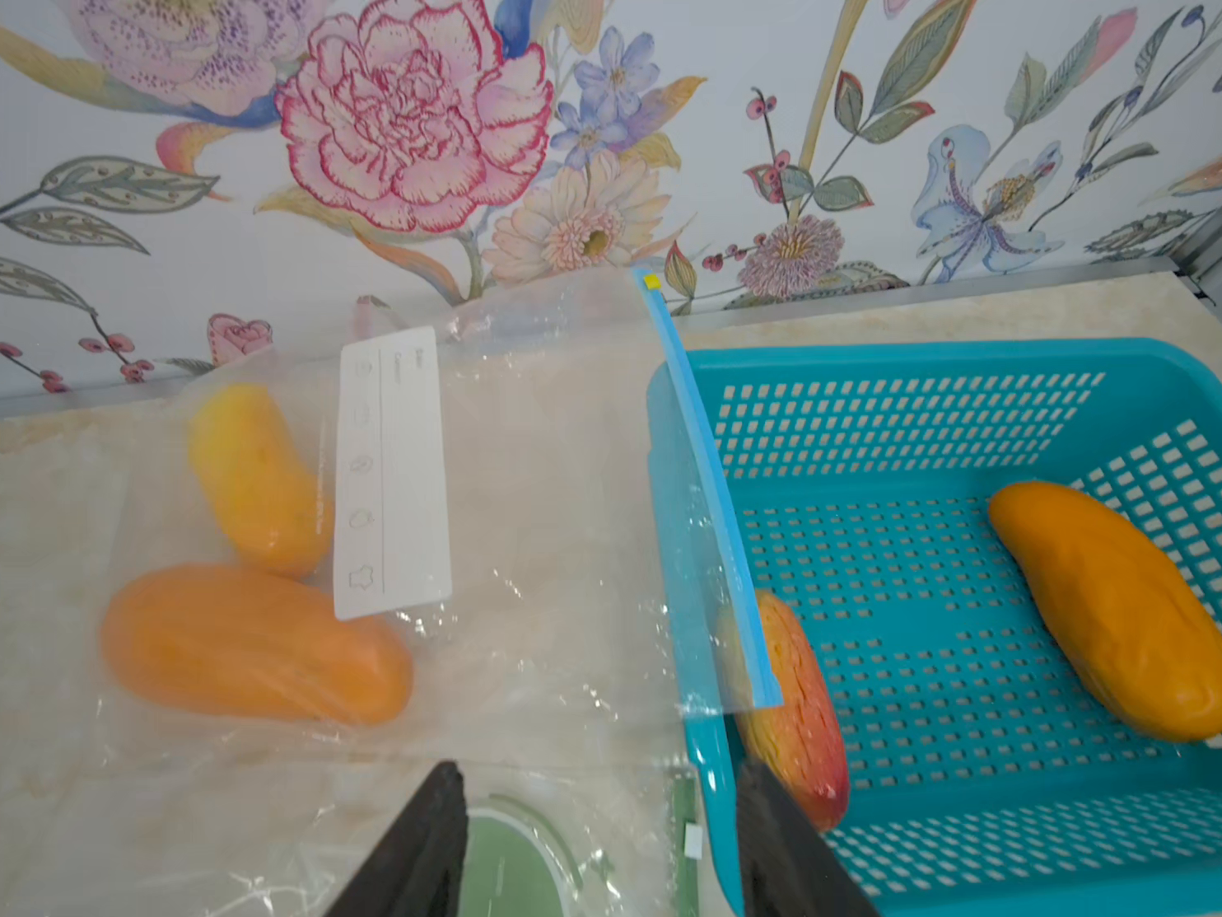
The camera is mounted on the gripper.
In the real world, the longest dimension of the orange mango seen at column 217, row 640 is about 141mm.
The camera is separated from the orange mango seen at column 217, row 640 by 257mm.
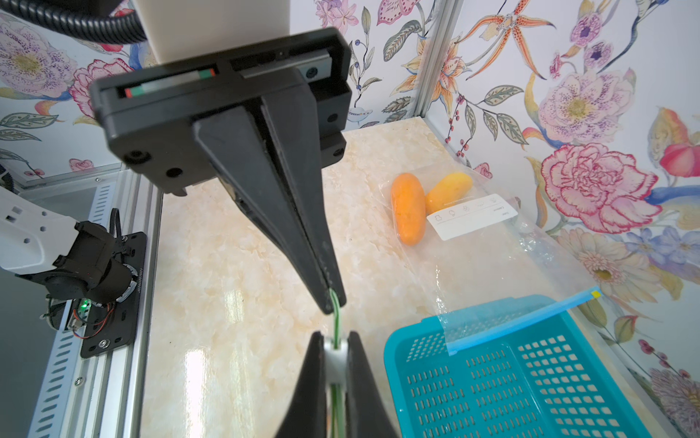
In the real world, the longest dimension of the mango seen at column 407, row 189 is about 144mm.
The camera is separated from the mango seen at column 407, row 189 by 488mm.
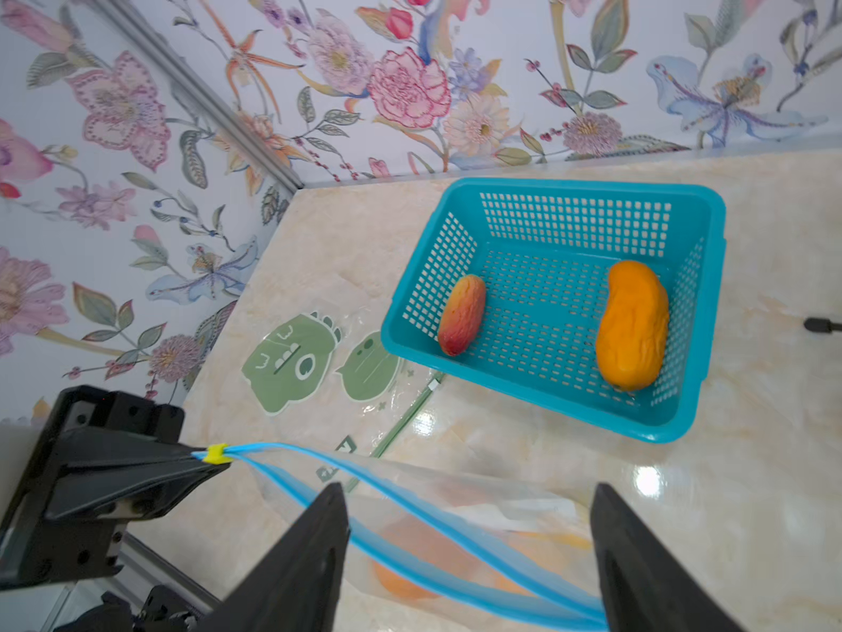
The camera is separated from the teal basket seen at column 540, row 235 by 526mm.
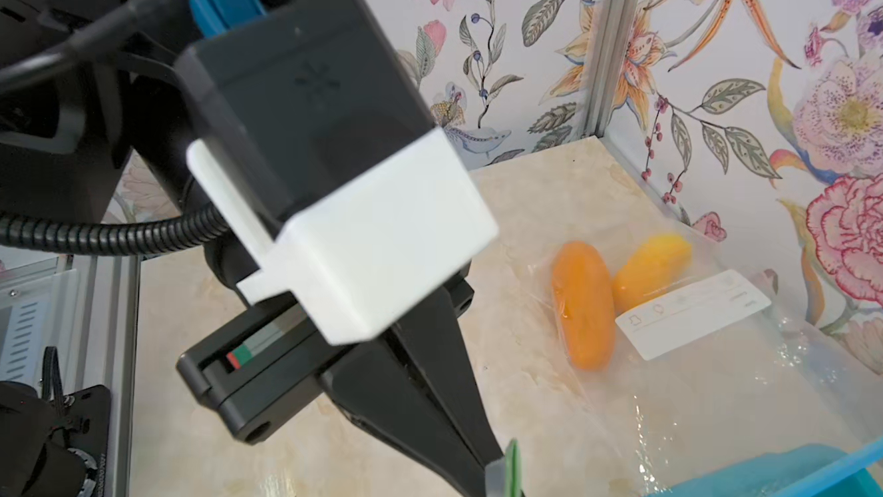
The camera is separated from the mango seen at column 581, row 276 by 499mm.
